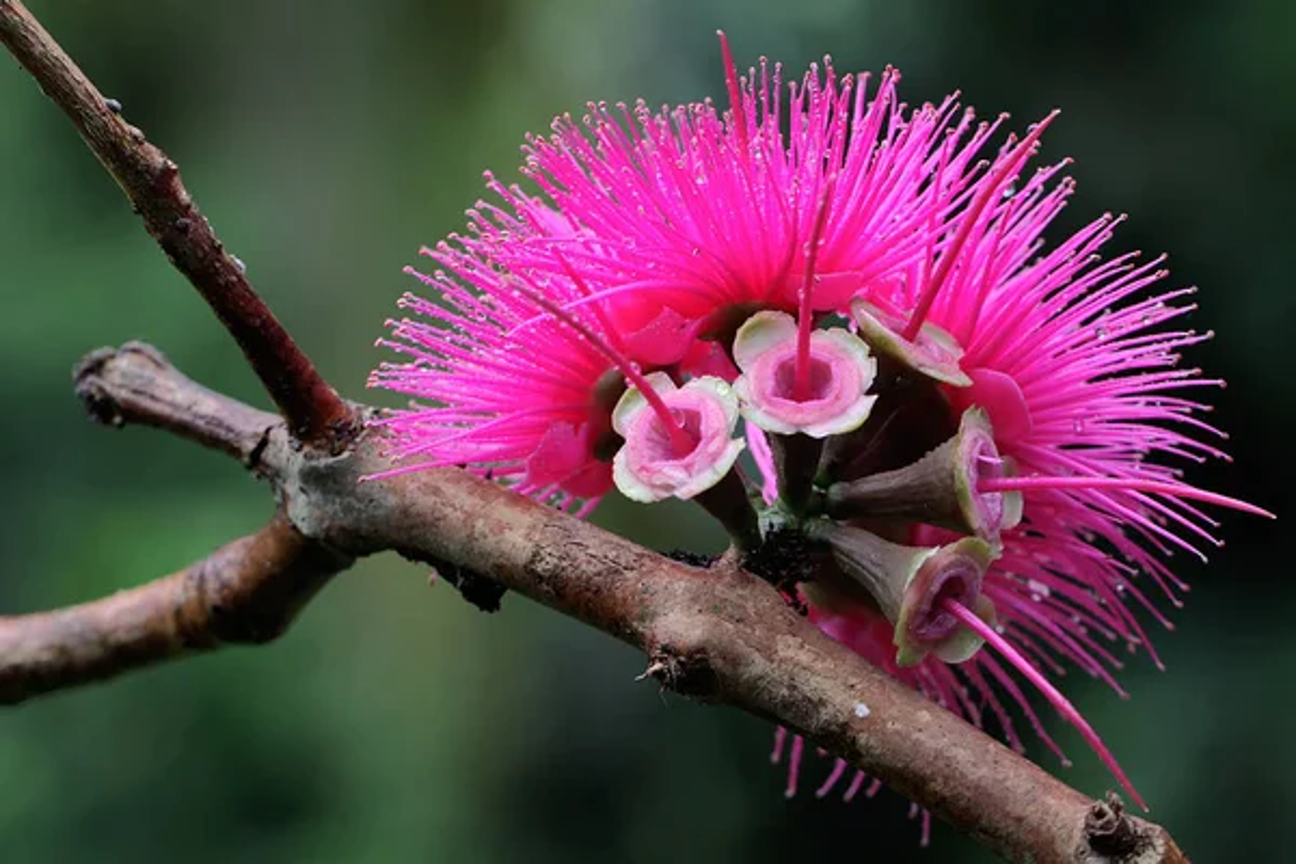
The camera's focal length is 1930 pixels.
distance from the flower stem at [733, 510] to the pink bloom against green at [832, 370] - 2.0 cm
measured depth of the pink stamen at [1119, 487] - 21.6 cm
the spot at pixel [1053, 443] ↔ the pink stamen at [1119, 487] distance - 2.6 cm
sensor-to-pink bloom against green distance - 21.8 cm
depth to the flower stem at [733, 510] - 22.2 cm
